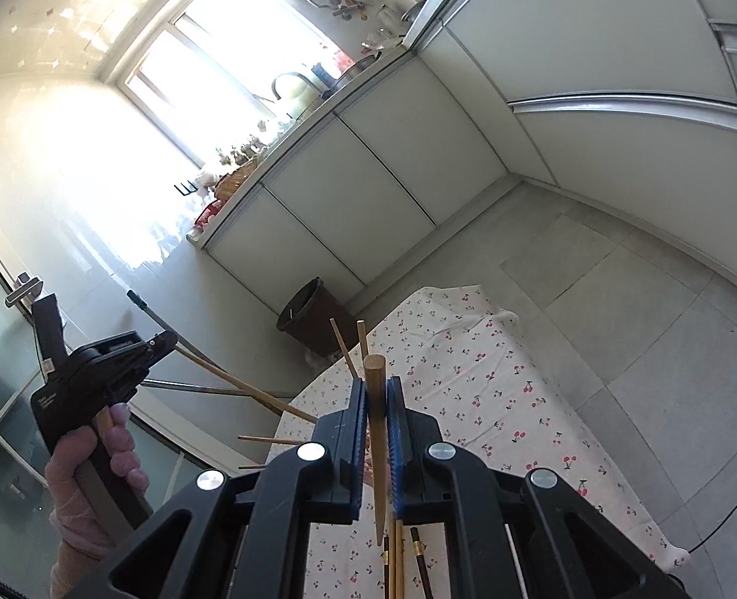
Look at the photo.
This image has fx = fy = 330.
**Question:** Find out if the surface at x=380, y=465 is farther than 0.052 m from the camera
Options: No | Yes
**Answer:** Yes

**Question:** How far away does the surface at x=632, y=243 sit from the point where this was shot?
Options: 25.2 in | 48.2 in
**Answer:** 25.2 in

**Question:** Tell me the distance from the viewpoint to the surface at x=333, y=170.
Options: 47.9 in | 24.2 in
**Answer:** 47.9 in

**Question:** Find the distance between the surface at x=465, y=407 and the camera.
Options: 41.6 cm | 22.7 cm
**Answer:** 41.6 cm

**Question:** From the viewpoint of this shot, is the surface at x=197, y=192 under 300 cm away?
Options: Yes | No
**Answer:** Yes

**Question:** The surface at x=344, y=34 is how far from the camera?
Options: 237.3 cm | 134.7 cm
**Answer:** 134.7 cm

